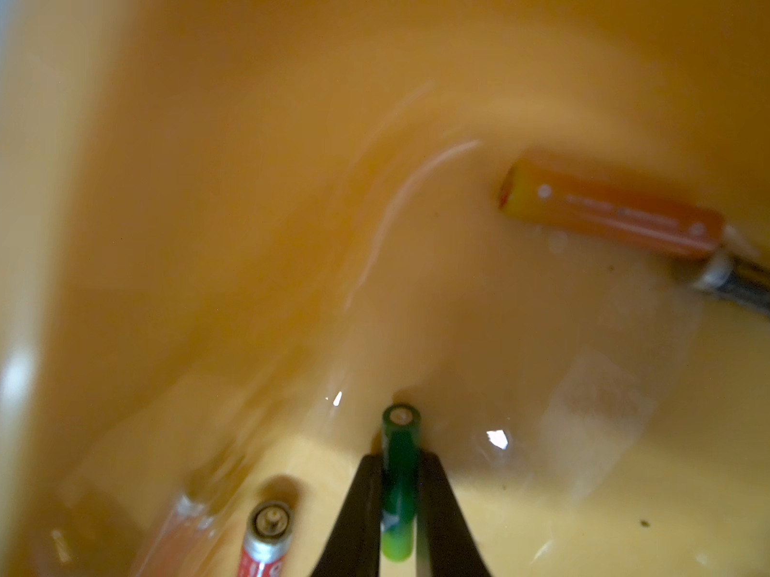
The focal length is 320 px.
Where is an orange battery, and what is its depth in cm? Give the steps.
Pixel: (550, 197)
Edge pixels: (503, 182), (719, 244)
Size in the image = √((719 − 503)² + (244 − 182)²) = 225 px
Physical size ≈ 4.7 cm
Depth = focal length × physical size / size in the image = 320 × 4.7 / 225 = 6.7 cm
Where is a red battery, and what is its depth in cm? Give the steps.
Pixel: (267, 537)
Edge pixels: (244, 536), (289, 544)
Size in the image = √((289 − 244)² + (544 − 536)²) = 46 px
Physical size ≈ 1.3 cm
Depth = focal length × physical size / size in the image = 320 × 1.3 / 46 = 9.0 cm
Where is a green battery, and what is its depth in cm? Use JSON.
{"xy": [399, 417], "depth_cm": 8.5}
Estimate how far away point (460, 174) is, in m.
0.071
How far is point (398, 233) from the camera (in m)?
0.075
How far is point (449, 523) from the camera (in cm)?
6.7
